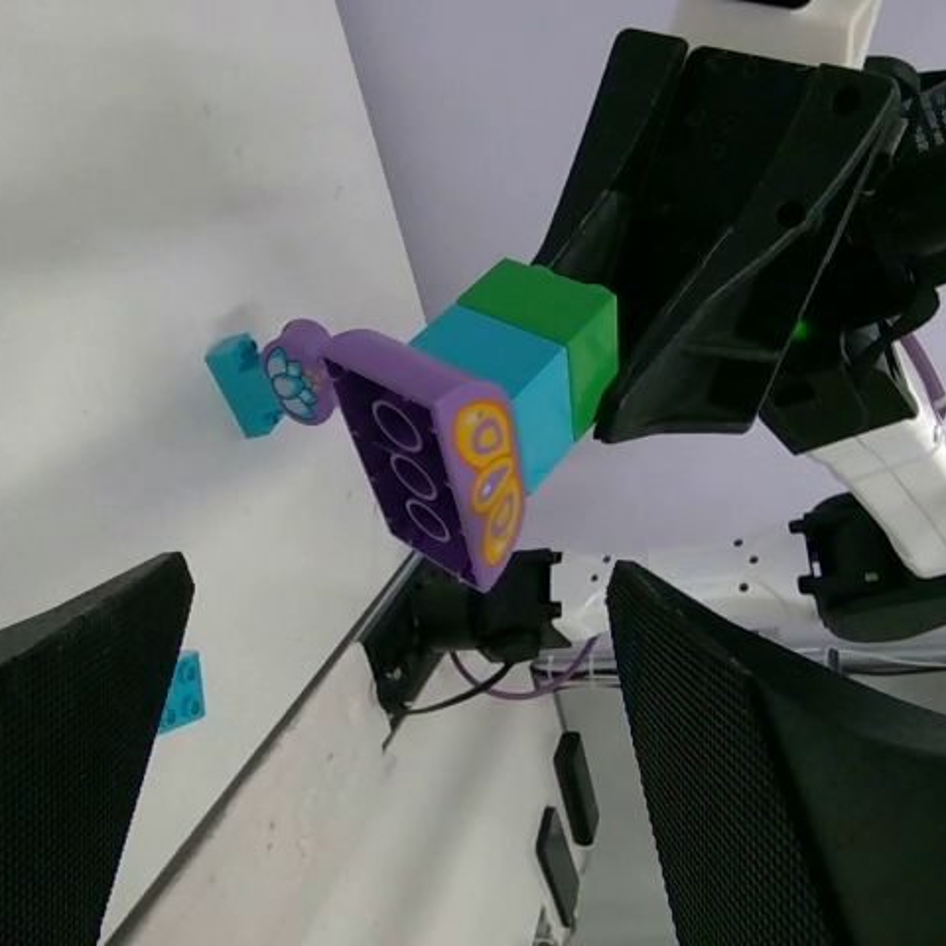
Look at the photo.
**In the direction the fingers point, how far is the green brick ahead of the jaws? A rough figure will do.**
6cm

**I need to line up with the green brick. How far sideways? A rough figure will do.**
right by 3cm

